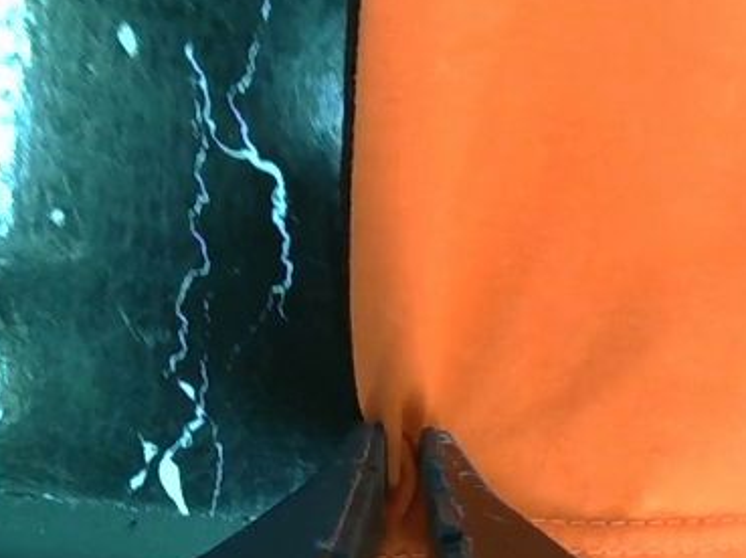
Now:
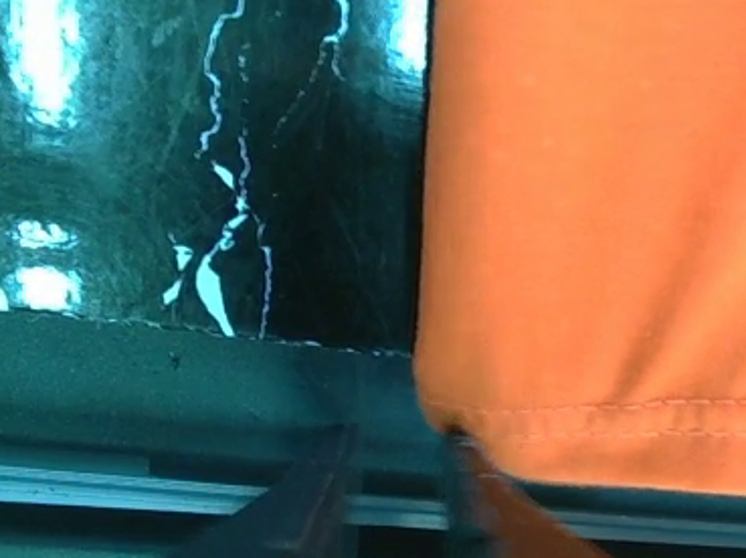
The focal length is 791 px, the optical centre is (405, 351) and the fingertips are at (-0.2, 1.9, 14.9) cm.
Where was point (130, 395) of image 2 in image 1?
[91, 555]
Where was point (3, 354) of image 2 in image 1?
out of view
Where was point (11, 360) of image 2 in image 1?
out of view
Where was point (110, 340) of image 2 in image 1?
[80, 516]
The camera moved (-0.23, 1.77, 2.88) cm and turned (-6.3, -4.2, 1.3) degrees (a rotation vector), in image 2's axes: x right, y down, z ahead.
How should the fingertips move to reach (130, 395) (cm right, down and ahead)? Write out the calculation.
Match in image 1: (91, 555)
Lens distortion: small
Without the rotation = (91, 555) rotated by (6.3, 4.2, -1.3) degrees = (166, 467)
Disparity in y = 467 - 395 = 72 px
Pixels from centre = 467 - 351 = 116 px
Depth = (focal length × move down - pixels from centre × move ahead) / disparity = (791 × 1.77 - 116 × 2.88) / 72 = (1400.07 - 334.08) / 72 = 1065.99 / 72 = 14.8 cm
Right of the camera = (x - centre x) × depth / focal length = (130 - 405) × 14.8 / 791 = -5.1 cm
Down from the camera = (y - centre y) × depth / focal length = (395 - 351) × 14.8 / 791 = 0.8 cm
Offset = (right, down, depth) - fingertips = (-5.1, 0.8, 14.8) - (-0.2, 1.9, 14.9) = (-4.9, -1.1, -0.1) cm
Between the fingers? no
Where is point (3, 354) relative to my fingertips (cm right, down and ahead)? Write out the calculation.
Match in image 1: out of view, so can't triangulate
Depth by eye ≈ 13.7 cm
Right of the camera = (x - centre x) × depth / focal length = (3 - 405) × 13.7 / 791 = -7.0 cm
Down from the camera = (y - centre y) × depth / focal length = (354 - 351) × 13.7 / 791 = 0.1 cm
Offset = (right, down, depth) - fingertips = (-7.0, 0.1, 13.7) - (-0.2, 1.9, 14.9) = (-6.8, -1.8, -1.2) cm
Between the fingers? no
